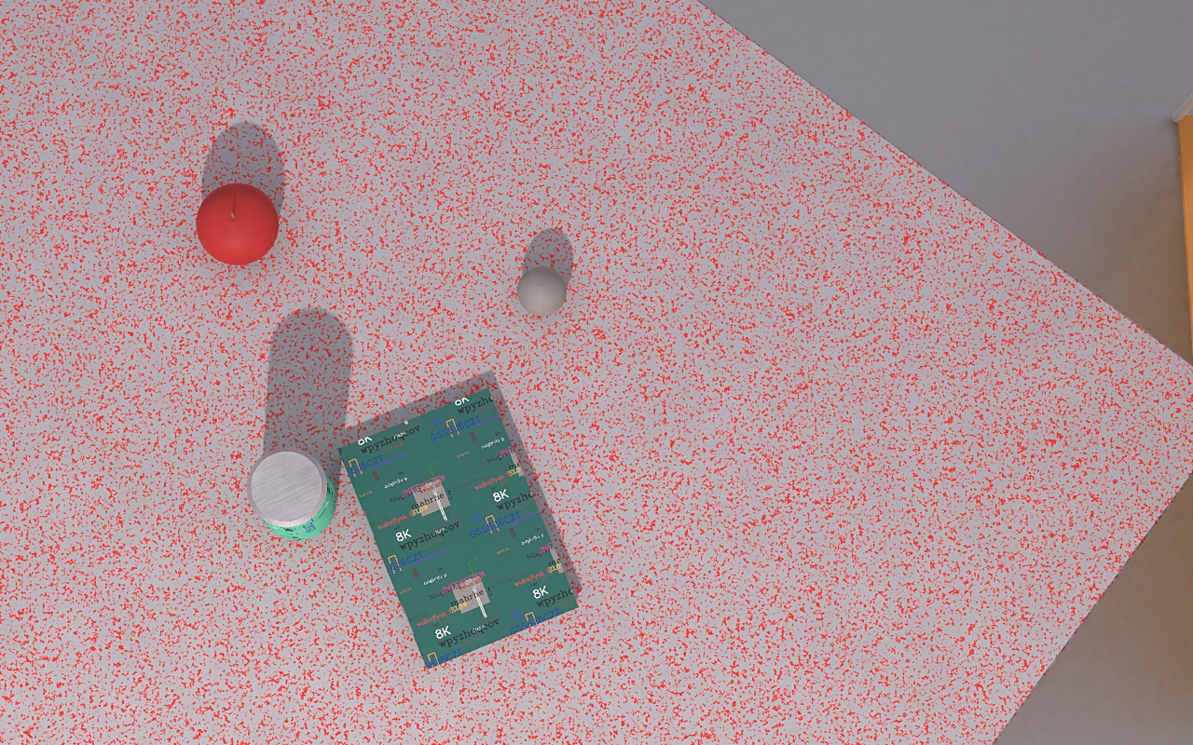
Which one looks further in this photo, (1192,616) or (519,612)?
(1192,616)

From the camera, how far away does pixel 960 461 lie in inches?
109.65

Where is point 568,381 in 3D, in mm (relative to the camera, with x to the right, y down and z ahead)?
(-24, 8, 2792)

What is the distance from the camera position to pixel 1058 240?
12.370ft

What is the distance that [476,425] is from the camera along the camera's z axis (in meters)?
2.769

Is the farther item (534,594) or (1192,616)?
(1192,616)

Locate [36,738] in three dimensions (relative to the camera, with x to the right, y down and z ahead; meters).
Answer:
(-0.473, 0.310, 2.742)

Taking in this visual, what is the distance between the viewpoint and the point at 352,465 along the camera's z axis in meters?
2.763

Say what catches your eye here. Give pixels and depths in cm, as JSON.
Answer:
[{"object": "ball", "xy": [541, 291], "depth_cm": 276.0}]

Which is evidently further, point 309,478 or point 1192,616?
point 1192,616

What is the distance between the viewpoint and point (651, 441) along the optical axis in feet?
9.137

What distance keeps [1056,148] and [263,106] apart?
1.269 metres

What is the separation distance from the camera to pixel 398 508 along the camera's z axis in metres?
2.757

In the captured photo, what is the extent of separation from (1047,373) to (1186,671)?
3.295 ft

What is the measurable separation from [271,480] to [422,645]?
0.673 feet

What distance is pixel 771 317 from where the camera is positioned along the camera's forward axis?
9.192 ft

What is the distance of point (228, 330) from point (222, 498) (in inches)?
5.75

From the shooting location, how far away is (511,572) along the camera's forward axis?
2751 millimetres
